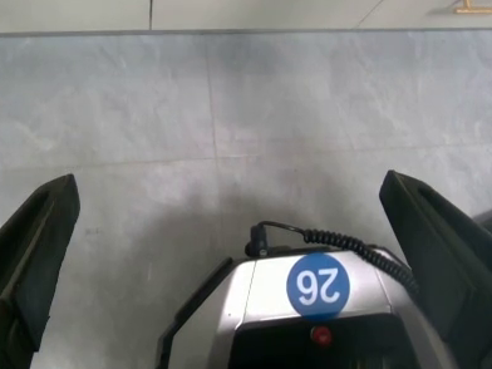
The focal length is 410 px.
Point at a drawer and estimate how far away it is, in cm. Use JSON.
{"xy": [201, 1], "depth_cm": 68.8}
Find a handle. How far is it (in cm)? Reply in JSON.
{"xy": [467, 10], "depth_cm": 74.1}
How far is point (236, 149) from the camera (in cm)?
88.0
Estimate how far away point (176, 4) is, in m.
0.690
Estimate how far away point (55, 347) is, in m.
0.827
